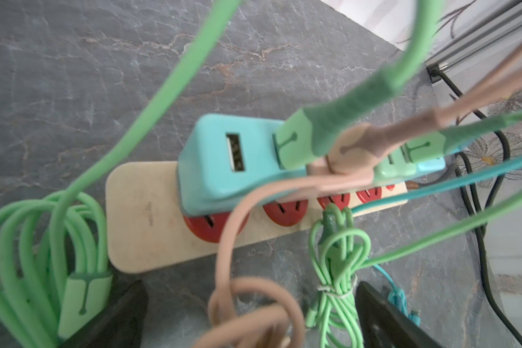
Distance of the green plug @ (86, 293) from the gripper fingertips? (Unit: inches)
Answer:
2.6 in
